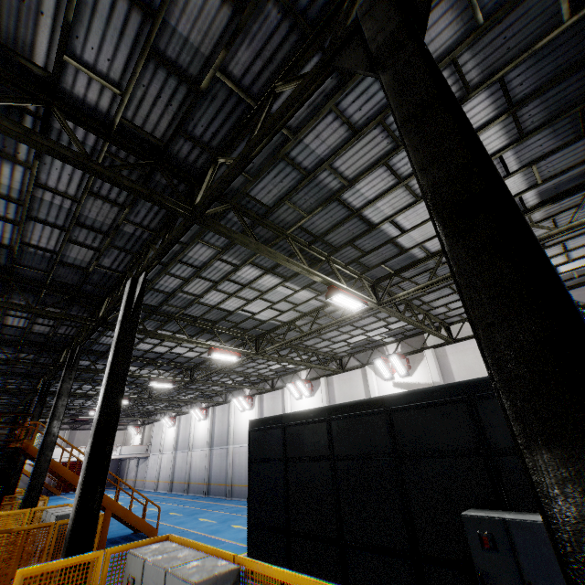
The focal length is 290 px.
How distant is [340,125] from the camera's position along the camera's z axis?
5988 millimetres

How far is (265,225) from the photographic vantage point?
27.0 feet

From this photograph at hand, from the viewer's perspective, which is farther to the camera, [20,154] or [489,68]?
[20,154]

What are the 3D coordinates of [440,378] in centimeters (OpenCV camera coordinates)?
(794, 465, 1573)

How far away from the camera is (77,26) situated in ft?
14.4

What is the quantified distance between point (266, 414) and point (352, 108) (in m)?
24.2

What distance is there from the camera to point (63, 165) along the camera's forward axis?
6426 mm

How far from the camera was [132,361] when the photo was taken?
19141 millimetres

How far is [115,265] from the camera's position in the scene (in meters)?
9.80

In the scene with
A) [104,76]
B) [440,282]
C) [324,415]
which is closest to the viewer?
[104,76]

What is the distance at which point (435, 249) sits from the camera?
10.1 metres

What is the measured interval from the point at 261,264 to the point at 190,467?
3046 centimetres

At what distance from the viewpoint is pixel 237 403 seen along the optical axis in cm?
2733

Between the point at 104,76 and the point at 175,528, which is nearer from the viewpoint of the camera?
the point at 104,76

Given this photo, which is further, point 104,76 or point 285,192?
point 285,192

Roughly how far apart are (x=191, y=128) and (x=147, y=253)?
4260 millimetres

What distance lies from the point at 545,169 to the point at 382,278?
18.3ft

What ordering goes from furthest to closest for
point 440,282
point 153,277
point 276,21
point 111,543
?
1. point 111,543
2. point 153,277
3. point 440,282
4. point 276,21

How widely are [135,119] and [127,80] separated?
0.68 m

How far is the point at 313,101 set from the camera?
5547mm

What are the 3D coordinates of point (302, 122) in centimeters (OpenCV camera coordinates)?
(19, -342, 588)

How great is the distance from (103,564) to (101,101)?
7.61 metres

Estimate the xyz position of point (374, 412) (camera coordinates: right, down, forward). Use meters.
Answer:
(2.17, 3.19, 7.77)
